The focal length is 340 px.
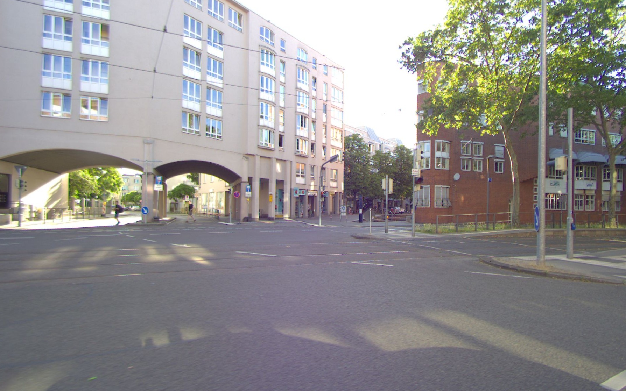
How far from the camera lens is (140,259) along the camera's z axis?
28.3 feet

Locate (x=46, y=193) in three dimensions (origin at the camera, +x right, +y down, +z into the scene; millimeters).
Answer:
(-25082, -190, 33340)

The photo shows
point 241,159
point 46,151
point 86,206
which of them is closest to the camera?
point 46,151

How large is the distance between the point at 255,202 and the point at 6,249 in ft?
85.0

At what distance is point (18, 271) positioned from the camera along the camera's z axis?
7.03m

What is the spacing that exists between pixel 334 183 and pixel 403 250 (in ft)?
121

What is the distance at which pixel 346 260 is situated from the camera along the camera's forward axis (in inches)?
351

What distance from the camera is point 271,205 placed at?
37528 millimetres

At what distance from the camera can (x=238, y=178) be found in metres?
36.7

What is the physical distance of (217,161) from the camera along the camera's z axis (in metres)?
32.9

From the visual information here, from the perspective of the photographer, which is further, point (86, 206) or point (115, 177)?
point (115, 177)

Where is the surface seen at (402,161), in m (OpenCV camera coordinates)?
(19.36, -7.18, 74.10)

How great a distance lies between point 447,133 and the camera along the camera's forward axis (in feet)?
127

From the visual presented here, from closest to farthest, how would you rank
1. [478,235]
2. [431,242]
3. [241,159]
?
[431,242], [478,235], [241,159]

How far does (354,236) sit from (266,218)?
21455 mm

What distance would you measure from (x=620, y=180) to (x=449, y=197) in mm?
30705

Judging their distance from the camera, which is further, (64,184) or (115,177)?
(115,177)

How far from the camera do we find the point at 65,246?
11015 millimetres

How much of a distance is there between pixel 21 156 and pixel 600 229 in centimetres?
4220

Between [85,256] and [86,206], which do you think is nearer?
[85,256]

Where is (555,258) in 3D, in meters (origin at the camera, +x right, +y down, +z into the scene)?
(6.86, 1.72, 9.46)

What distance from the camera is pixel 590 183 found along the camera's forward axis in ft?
148

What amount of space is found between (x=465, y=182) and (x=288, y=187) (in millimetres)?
20421
